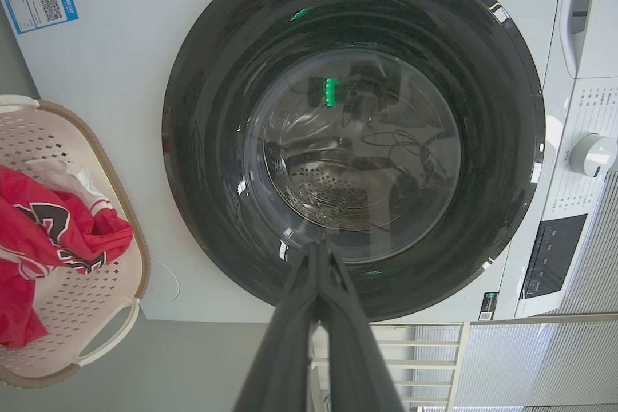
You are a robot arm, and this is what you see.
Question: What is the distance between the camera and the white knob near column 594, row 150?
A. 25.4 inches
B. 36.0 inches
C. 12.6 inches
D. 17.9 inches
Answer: C. 12.6 inches

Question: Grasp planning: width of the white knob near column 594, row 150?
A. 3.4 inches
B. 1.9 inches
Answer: B. 1.9 inches

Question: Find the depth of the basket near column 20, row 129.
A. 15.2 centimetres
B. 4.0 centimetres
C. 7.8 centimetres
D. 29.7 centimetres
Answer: D. 29.7 centimetres

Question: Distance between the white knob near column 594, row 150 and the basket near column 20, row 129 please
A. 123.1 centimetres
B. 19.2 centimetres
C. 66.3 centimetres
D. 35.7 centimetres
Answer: C. 66.3 centimetres

